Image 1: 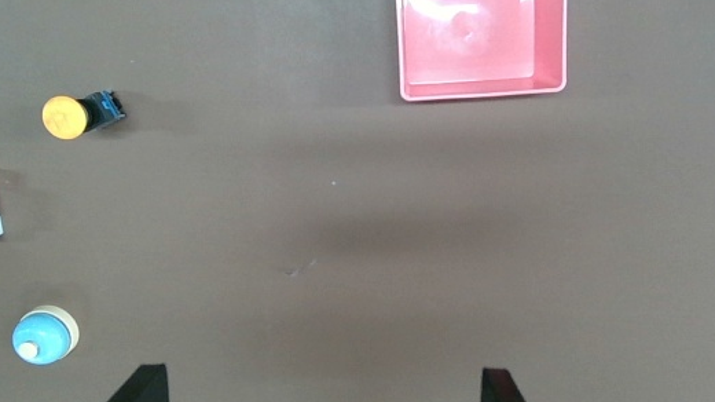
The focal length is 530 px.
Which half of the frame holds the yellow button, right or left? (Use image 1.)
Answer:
left
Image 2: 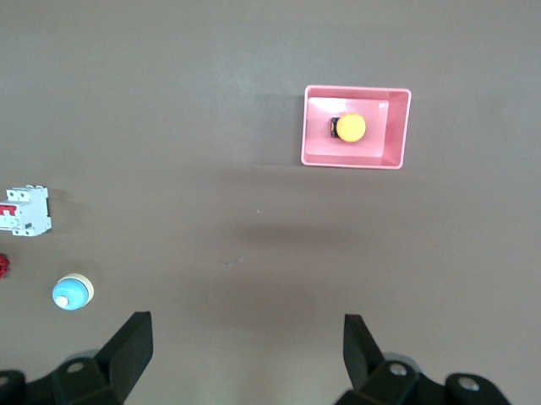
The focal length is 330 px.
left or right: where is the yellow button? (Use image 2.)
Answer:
right
